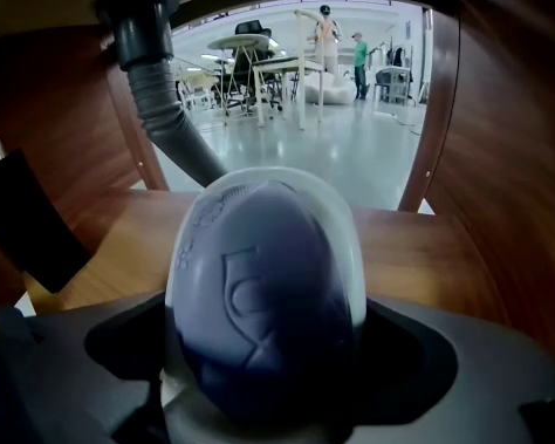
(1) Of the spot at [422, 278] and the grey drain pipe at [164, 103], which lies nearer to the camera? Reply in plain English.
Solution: The closer one is the grey drain pipe at [164, 103].
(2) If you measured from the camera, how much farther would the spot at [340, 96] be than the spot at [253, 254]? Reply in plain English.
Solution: Roughly 2.103 m farther from the camera.
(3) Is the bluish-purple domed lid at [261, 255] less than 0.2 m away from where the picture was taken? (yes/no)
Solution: yes
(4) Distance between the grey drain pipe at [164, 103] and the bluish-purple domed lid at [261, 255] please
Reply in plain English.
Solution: Around 0.120 m.
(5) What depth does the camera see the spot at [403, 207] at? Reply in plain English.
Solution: The spot at [403, 207] sits about 0.291 m away.
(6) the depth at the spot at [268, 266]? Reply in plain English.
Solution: I'd estimate 0.079 m.
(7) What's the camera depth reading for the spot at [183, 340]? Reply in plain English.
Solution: It's about 0.080 m away.
